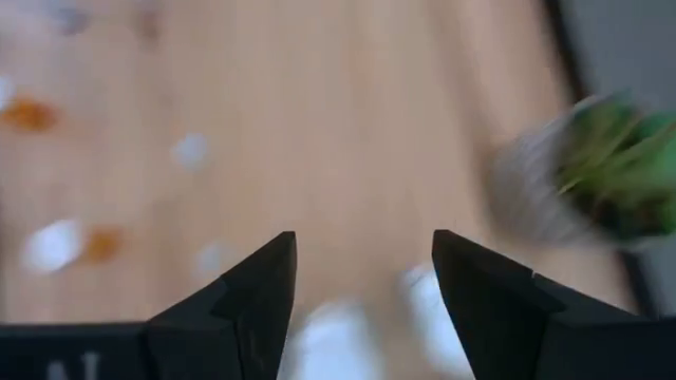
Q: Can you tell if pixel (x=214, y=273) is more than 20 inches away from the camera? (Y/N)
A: N
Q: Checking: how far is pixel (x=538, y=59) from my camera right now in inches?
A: Roughly 16.7 inches
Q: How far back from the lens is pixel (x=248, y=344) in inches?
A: Roughly 2.5 inches
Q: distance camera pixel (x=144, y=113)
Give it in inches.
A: Roughly 16.6 inches
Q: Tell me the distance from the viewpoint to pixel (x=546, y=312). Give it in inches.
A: Roughly 2.4 inches
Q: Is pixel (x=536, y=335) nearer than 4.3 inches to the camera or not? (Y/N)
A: Y
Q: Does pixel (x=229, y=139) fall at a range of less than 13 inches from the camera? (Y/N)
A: N
